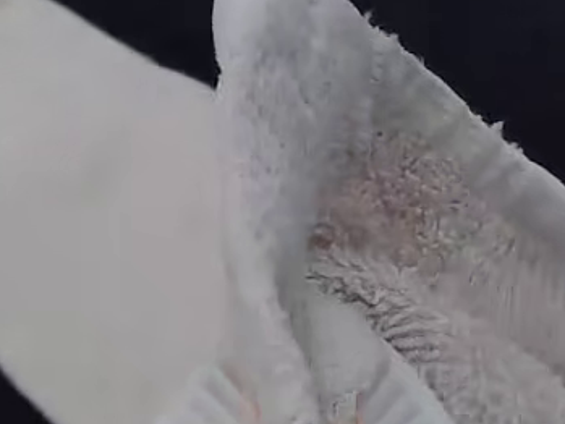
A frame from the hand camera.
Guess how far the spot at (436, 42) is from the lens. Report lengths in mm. 250 millimeters
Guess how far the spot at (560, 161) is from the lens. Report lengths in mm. 224 millimeters
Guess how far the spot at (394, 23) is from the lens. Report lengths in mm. 257 millimeters
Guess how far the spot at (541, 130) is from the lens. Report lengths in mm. 230 millimeters
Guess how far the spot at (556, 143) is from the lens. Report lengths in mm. 227 millimeters
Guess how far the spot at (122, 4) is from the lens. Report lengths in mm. 296 millimeters
